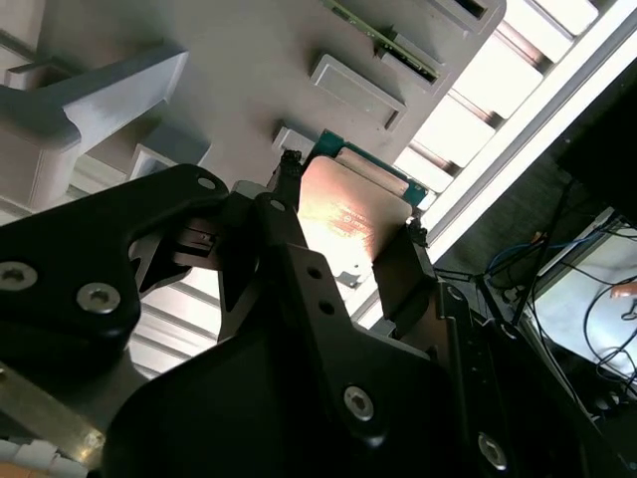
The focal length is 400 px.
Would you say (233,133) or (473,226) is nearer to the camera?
(233,133)

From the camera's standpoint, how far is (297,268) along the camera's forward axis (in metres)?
0.084

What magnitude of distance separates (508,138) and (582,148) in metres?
1.031

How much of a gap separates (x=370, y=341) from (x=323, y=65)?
17.7 centimetres

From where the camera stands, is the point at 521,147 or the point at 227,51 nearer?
the point at 227,51

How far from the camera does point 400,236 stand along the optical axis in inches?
5.77

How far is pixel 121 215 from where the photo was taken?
0.082 m

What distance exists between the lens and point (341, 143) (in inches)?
5.31

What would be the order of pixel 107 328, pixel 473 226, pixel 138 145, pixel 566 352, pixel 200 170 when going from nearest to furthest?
1. pixel 107 328
2. pixel 200 170
3. pixel 138 145
4. pixel 473 226
5. pixel 566 352

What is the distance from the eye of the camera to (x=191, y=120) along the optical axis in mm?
248

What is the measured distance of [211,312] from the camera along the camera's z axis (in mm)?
346

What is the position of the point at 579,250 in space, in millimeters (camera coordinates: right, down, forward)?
(766, 38, 1139)

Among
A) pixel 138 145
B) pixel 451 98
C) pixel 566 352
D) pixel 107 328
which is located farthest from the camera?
pixel 566 352

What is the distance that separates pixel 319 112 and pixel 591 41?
16.2 centimetres

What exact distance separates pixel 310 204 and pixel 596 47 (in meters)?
0.210

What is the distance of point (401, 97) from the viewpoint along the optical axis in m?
0.235

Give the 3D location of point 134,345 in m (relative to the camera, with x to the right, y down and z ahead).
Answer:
(-0.172, 0.102, 0.370)

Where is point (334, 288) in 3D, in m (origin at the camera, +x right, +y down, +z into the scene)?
(0.004, 0.011, 0.085)

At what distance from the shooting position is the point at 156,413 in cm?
5.5

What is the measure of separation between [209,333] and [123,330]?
1.035ft

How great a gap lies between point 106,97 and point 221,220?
3.53 inches

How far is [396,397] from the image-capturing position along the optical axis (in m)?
0.074

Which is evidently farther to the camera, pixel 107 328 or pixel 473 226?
pixel 473 226
